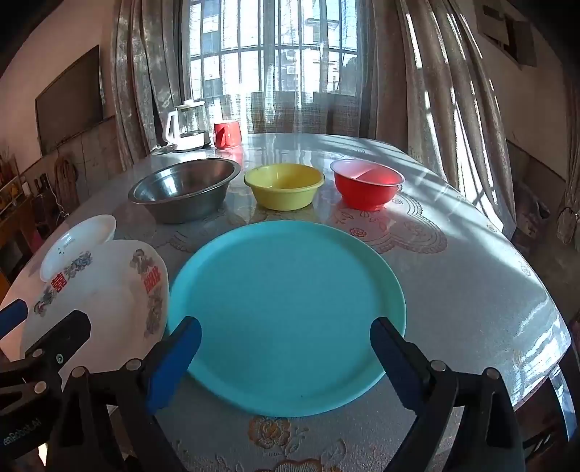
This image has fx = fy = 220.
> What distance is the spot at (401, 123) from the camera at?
around 83.1 centimeters
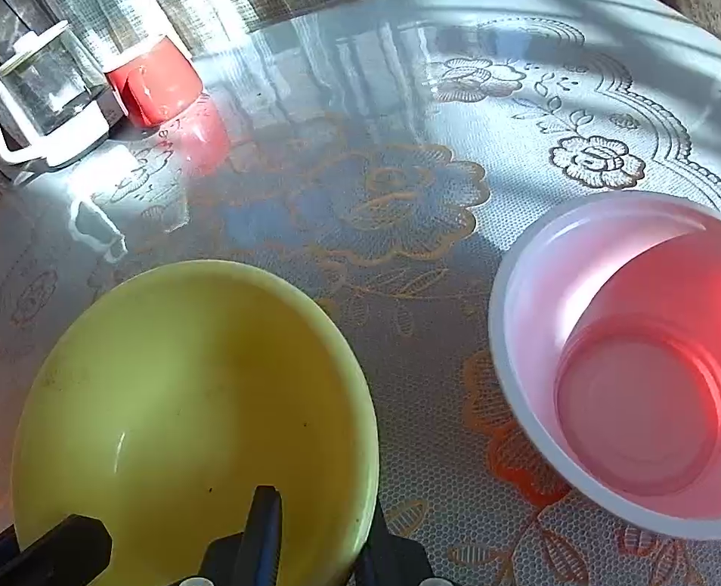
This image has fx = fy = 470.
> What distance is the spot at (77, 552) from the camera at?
around 9.8 centimeters
